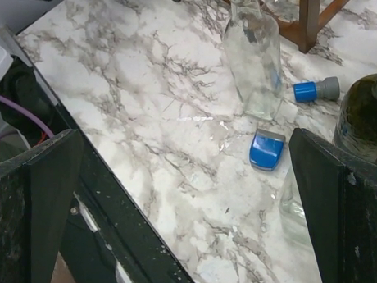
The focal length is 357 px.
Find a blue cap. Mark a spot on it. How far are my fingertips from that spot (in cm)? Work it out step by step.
Where the fingertips would meet: pixel (186, 136), depth ≈ 14.9 cm
Blue cap: pixel (311, 91), depth ≈ 52.2 cm
Ahead = object depth - fingertip depth = 52.2 - 14.9 = 37.3 cm
Right of the fingertips ≈ 17.0 cm
Down from the fingertips ≈ -1.8 cm
Total distance = √(ahead² + right² + down²) = √(37.3² + 17.0² + (-1.8)²) = 41.0 cm
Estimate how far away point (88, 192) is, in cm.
55.0
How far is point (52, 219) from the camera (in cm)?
11.8
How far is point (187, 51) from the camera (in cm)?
64.1
